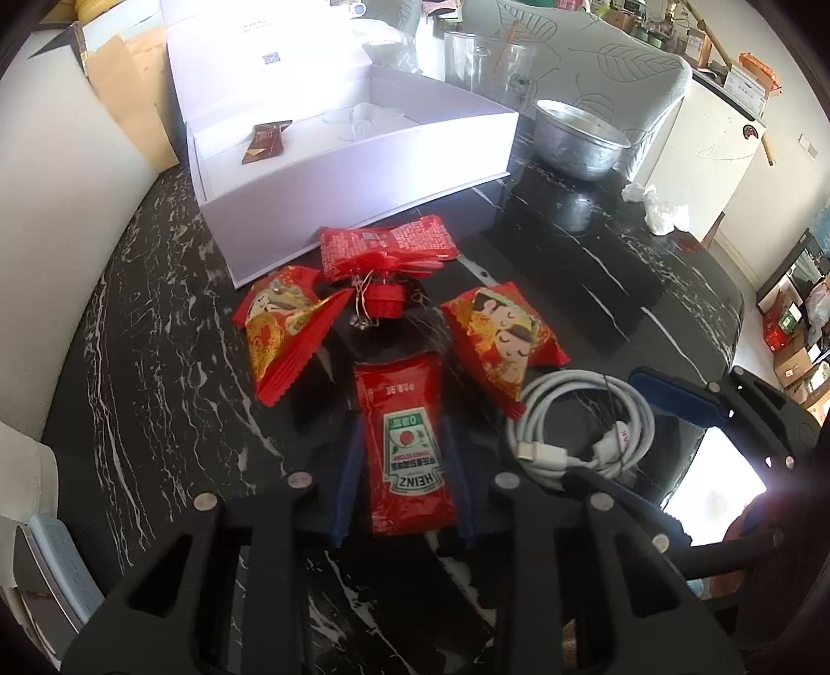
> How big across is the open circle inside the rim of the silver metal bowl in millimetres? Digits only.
90
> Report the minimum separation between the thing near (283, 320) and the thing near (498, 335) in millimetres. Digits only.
35
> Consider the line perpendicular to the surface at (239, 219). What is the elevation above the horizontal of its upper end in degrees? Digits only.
0
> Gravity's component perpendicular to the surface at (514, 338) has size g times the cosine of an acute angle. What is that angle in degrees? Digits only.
11
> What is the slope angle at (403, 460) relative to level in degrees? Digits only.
11
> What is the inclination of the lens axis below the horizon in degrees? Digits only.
60
